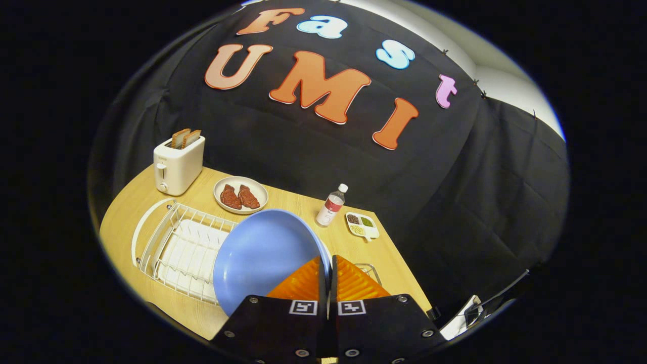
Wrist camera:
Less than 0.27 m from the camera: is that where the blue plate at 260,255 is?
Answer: yes
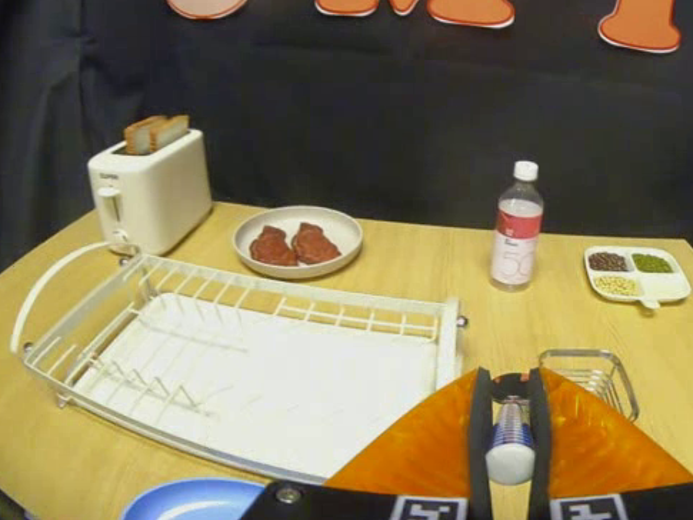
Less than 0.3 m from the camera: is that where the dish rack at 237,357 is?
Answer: no
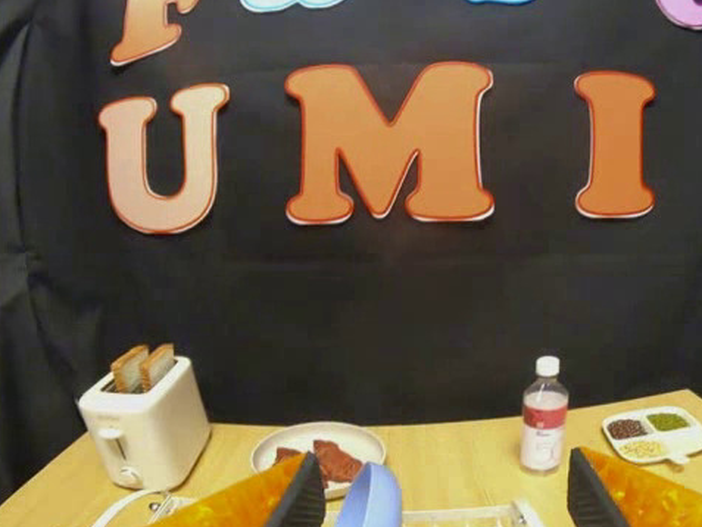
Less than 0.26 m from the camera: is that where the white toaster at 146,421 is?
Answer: no
